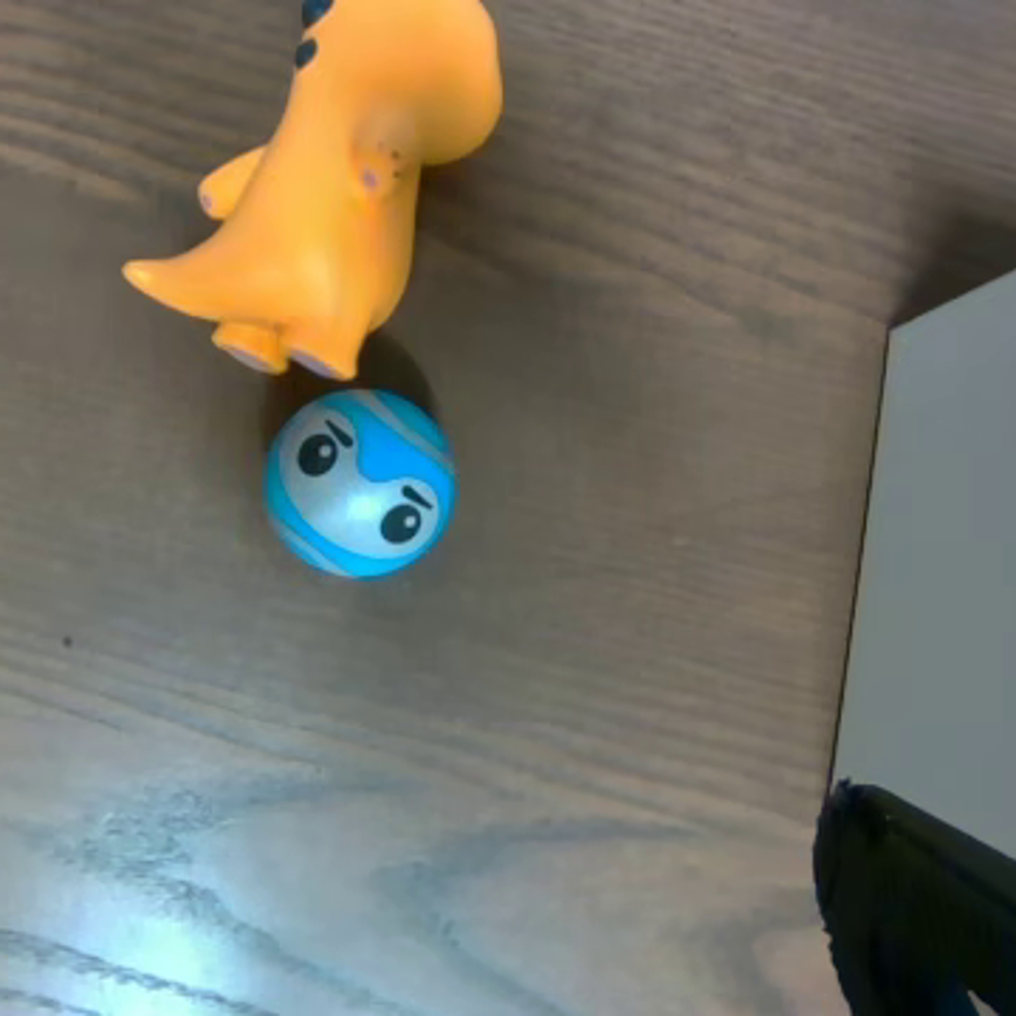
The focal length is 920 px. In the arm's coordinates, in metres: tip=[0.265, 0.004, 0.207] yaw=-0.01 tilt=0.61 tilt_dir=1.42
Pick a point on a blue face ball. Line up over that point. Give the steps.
Blue face ball: pixel (359, 484)
Going straight down, the gripper lands at: (305, 701)
Error right in the picture ≈ 0.011 m
Error up in the picture ≈ 0.064 m
Picture right, in the arm's axes = (cos(yaw), sin(yaw)) = (cos(-0.01), sin(-0.01)) = (1.000, -0.010)
Picture up, in the arm's axes = (-sin(yaw), cos(yaw)) = (0.010, 1.000)
Move = error right · picture right + error up · picture up = 0.011 · (1.000, -0.010) + 0.064 · (0.010, 1.000) = (0.012, 0.064) m
Target = tip + move = (0.265, 0.004) + (0.012, 0.064) = (0.277, 0.068) m
Length of the move = √(0.012² + 0.064²) = 0.065 m
Lined up to begin with (within 0.02 m)? 0.065 ≥ 0.02, so no
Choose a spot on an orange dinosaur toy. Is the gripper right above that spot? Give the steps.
Orange dinosaur toy: pixel (292, 277)
Going straight down, the gripper lands at: (305, 701)
Error right in the picture ≈ -0.009 m
Error up in the picture ≈ 0.125 m
Picture right, in the arm's axes = (cos(yaw), sin(yaw)) = (cos(-0.01), sin(-0.01)) = (1.000, -0.010)
Picture up, in the arm's axes = (-sin(yaw), cos(yaw)) = (0.010, 1.000)
Move = error right · picture right + error up · picture up = -0.009 · (1.000, -0.010) + 0.125 · (0.010, 1.000) = (-0.008, 0.125) m
Target = tip + move = (0.265, 0.004) + (-0.008, 0.125) = (0.257, 0.129) m
Length of the move = √((-0.008)² + 0.125²) = 0.125 m
Lined up (within 0.02 m)? 0.125 ≥ 0.02, so no
